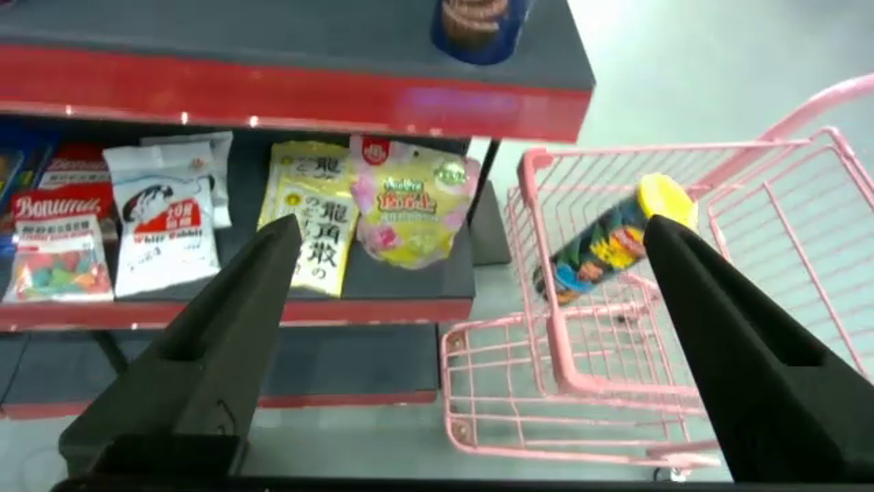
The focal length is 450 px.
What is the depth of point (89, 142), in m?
0.721
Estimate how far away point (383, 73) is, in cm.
30.9
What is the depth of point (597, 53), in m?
2.029
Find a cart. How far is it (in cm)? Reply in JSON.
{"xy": [568, 383], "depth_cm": 43.9}
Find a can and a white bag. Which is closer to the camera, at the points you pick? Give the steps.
Can: at (605, 250), depth ≈ 49.9 cm
White bag: at (168, 257), depth ≈ 63.2 cm
Compare the depths: 49.9 < 63.2
Answer: can
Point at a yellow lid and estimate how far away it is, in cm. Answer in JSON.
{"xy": [663, 197], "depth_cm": 44.8}
